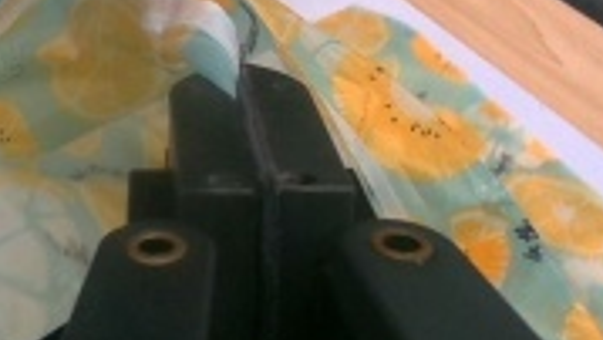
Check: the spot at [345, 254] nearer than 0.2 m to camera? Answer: Yes
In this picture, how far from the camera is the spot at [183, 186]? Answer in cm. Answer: 8.0 cm
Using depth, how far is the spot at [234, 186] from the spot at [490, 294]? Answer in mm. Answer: 28 mm
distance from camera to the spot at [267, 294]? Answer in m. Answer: 0.083 m
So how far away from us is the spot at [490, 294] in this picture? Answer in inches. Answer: 2.8 in
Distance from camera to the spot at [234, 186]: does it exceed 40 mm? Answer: Yes
